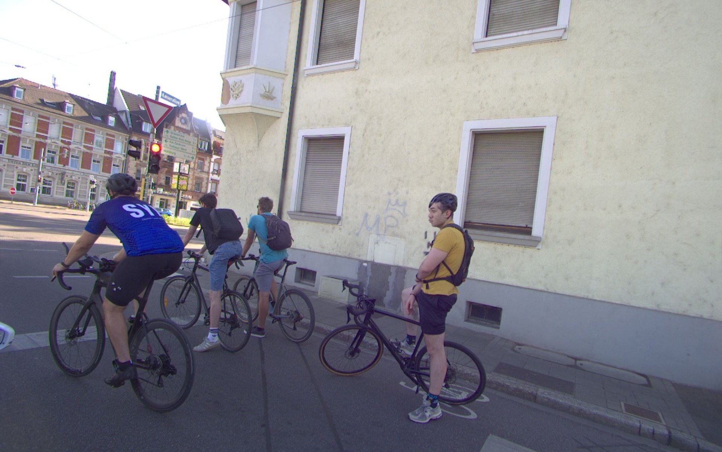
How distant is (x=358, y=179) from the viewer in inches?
314

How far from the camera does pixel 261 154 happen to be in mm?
9569

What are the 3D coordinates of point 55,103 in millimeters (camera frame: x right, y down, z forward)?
(-39995, -16566, 48292)

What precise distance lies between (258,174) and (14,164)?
52181 mm

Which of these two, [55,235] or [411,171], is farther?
[55,235]

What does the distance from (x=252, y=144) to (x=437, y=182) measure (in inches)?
205

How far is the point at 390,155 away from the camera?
7.55 m

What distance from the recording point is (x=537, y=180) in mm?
6277

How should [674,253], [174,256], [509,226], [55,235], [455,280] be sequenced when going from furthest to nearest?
1. [55,235]
2. [509,226]
3. [674,253]
4. [455,280]
5. [174,256]

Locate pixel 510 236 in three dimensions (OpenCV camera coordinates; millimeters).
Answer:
(2456, 3, 6181)

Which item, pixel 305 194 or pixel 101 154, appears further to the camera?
pixel 101 154

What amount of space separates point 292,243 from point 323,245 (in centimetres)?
330

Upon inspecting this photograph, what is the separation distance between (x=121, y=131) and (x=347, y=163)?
58332 mm

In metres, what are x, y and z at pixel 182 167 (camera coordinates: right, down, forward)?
(-16.16, -5.92, 33.35)

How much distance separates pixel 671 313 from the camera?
16.9 ft

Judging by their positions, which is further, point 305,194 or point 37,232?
point 37,232

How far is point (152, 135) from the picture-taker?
57332 millimetres

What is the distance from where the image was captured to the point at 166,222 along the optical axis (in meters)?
2.95

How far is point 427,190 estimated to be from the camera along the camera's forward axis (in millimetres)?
7152

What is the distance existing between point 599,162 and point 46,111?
59846 mm

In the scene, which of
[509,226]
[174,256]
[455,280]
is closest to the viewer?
[174,256]

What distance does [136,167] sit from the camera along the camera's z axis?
5582 cm

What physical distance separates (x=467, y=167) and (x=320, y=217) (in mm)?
3342
